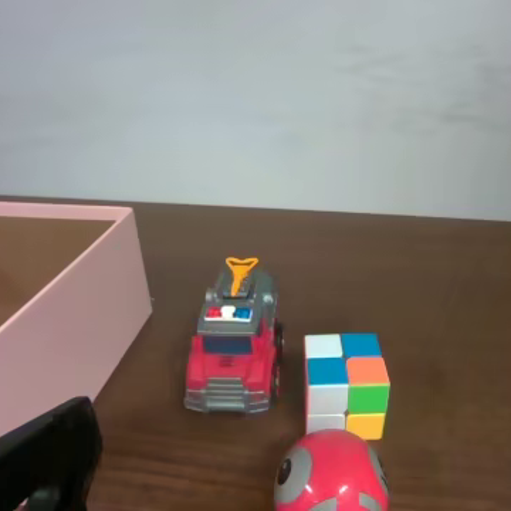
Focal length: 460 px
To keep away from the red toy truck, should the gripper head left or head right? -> Right
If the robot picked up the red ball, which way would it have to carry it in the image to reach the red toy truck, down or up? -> Up
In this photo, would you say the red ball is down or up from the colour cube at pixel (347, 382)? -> Down
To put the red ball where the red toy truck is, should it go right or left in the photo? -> Left
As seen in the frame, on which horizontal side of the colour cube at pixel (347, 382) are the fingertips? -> Left
